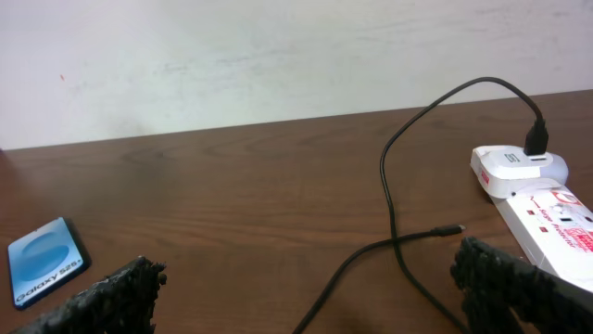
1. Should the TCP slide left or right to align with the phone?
Left, as far as I can tell.
